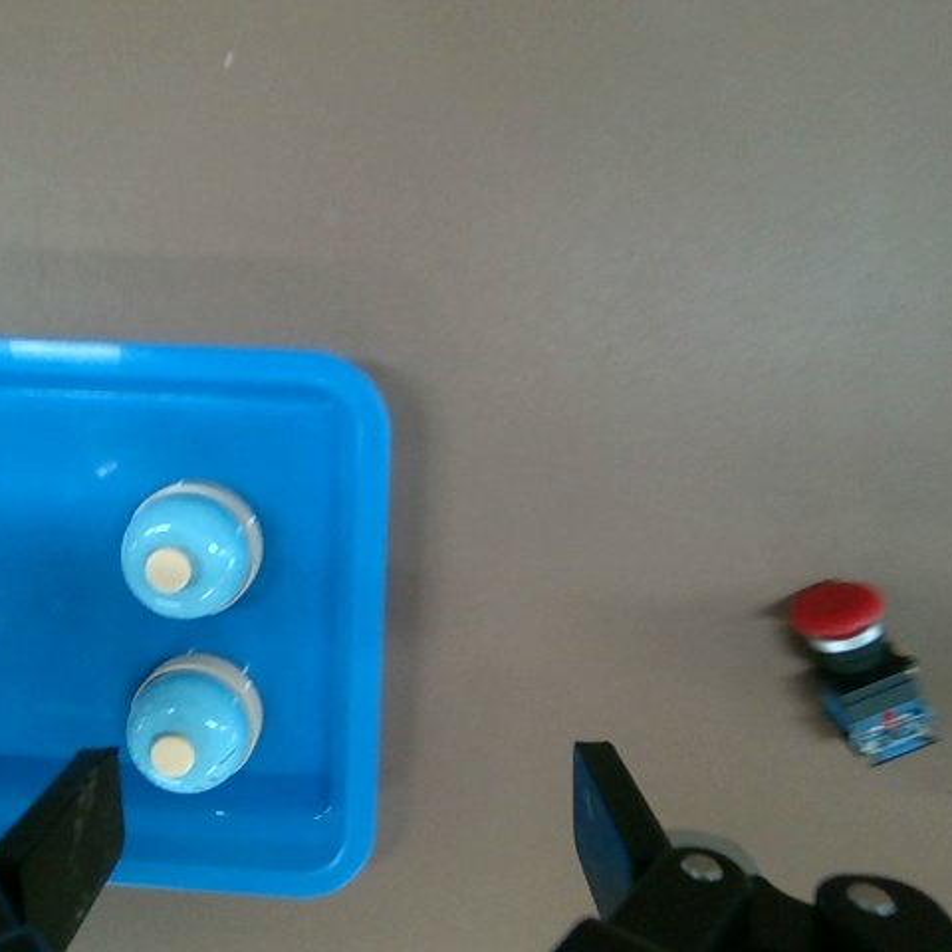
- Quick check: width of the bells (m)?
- 0.06m.
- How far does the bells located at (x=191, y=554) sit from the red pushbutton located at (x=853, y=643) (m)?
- 0.29m.
